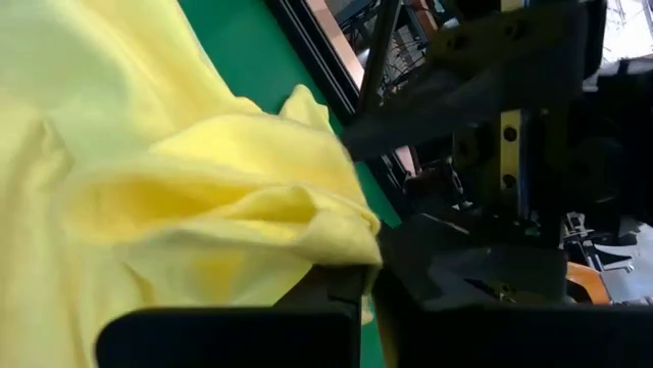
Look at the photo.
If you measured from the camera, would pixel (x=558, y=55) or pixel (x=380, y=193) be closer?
pixel (x=558, y=55)
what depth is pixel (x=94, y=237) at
about 14.7 centimetres
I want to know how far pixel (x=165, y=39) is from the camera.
about 19.2 centimetres
